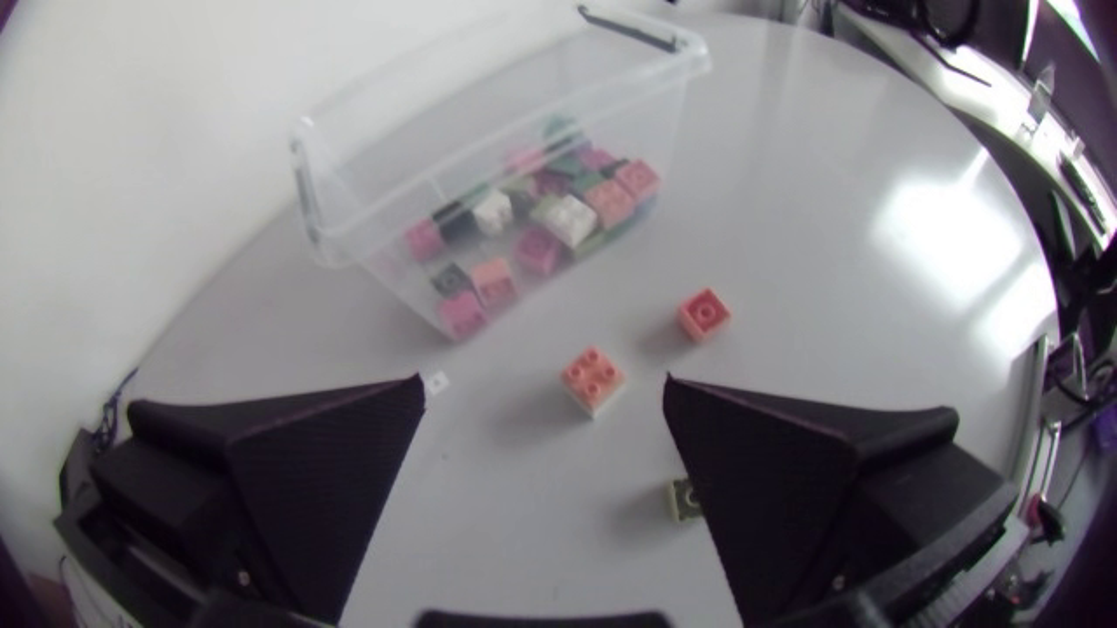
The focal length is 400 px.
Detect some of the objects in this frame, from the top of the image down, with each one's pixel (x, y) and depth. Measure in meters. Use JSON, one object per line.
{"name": "pink toy brick", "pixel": [594, 159], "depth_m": 0.251}
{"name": "clear plastic box", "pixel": [487, 161], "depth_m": 0.187}
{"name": "pink toy brick", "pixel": [522, 161], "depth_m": 0.200}
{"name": "dark green toy brick", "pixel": [568, 164], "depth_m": 0.240}
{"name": "pink toy brick", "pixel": [639, 180], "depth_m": 0.308}
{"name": "pink toy brick", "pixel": [613, 204], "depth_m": 0.312}
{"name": "white toy brick", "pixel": [493, 215], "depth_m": 0.238}
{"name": "white toy brick", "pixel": [569, 218], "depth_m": 0.291}
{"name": "pink toy brick", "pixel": [424, 241], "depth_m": 0.219}
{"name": "pink toy brick", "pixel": [536, 250], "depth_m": 0.296}
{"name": "pink toy brick", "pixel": [493, 279], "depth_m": 0.289}
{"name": "dark green toy brick", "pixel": [451, 279], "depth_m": 0.260}
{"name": "pink toy brick", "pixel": [702, 314], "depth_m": 0.292}
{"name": "pink toy brick", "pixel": [461, 314], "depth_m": 0.298}
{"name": "pink toy brick", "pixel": [592, 379], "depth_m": 0.255}

